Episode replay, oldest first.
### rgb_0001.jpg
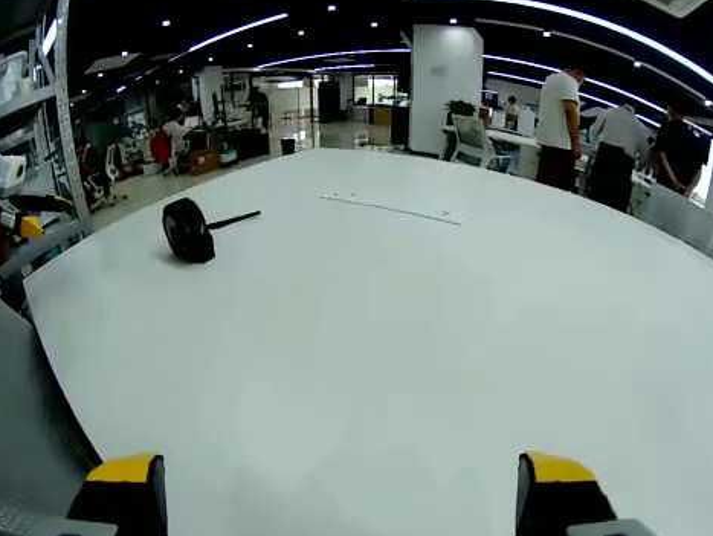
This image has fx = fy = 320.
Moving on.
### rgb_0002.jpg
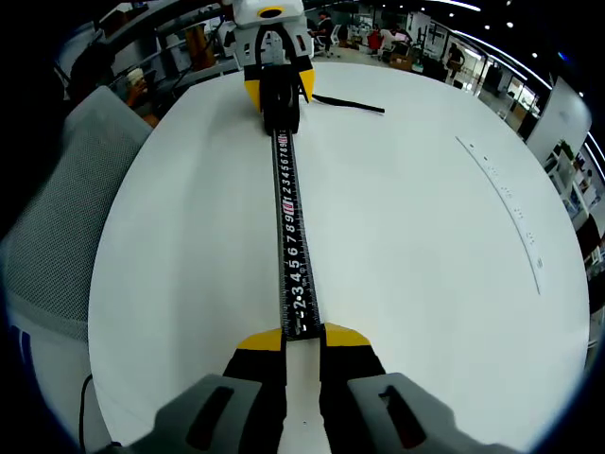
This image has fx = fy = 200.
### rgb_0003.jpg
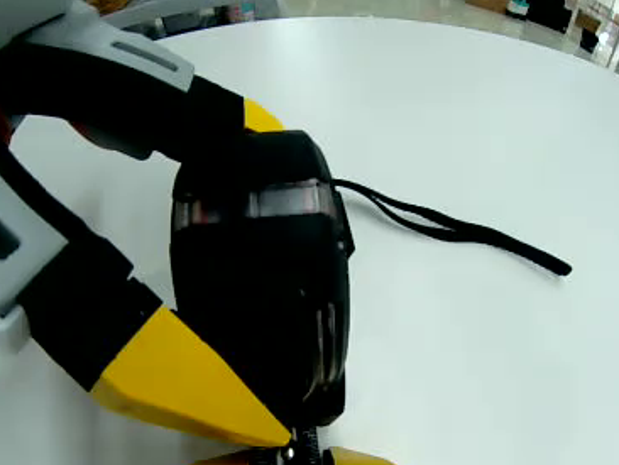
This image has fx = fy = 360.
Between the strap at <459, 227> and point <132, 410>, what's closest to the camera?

Point <132, 410> is nearer.

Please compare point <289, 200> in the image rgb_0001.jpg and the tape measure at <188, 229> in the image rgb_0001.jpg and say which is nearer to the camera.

The tape measure at <188, 229> in the image rgb_0001.jpg is closest.

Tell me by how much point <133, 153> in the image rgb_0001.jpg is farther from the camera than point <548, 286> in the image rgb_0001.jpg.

by 443.1 centimetres

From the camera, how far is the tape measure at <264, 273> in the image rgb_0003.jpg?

7.9 centimetres.

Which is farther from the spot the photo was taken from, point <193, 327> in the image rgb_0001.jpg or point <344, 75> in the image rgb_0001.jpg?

My answer is point <344, 75> in the image rgb_0001.jpg.

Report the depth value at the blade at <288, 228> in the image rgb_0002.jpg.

Close to 15.7 centimetres.

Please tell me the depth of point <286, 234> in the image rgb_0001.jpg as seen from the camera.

Close to 50.6 centimetres.

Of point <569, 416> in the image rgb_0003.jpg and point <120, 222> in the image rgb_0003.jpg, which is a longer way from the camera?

Point <120, 222> in the image rgb_0003.jpg is further.

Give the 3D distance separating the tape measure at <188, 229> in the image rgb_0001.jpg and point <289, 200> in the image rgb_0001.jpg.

~28.2 centimetres

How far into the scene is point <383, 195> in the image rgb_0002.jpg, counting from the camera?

Around 18.1 centimetres.

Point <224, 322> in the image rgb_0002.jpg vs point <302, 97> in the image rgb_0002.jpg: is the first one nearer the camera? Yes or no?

yes

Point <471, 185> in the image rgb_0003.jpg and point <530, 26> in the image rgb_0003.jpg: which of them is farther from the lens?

Point <530, 26> in the image rgb_0003.jpg is farther.

